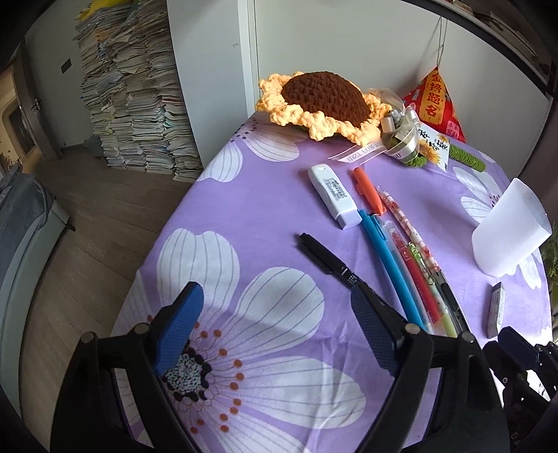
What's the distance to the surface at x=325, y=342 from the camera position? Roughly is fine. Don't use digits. One hundred thirty-two millimetres.
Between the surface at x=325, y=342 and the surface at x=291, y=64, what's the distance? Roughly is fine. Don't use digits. Six hundred thirty-two millimetres.
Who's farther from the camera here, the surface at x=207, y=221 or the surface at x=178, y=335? The surface at x=207, y=221.
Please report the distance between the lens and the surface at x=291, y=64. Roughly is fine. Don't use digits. Four hundred sixty-nine millimetres.
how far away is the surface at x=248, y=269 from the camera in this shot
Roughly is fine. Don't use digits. One hundred sixty-six millimetres.
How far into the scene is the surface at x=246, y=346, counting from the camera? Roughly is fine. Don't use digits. One hundred thirty-one millimetres.
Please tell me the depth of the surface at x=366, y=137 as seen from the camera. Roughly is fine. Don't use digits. Two hundred nineteen millimetres.
